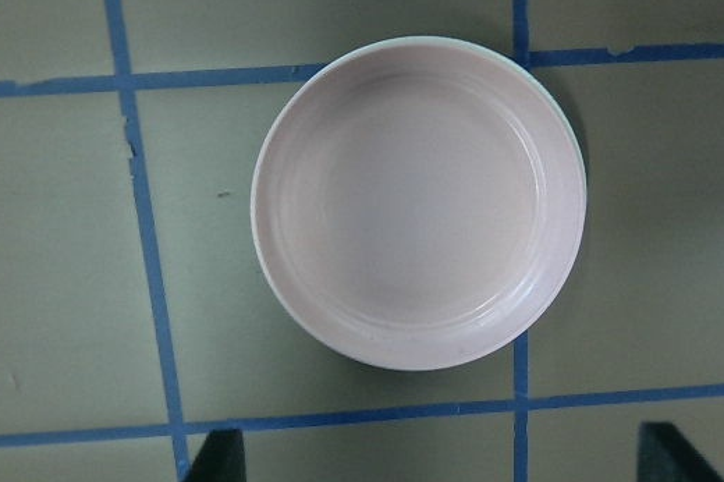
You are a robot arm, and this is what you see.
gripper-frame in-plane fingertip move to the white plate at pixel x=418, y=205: right by 0.5 cm; up by 3.2 cm
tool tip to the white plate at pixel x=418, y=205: 24.8 cm
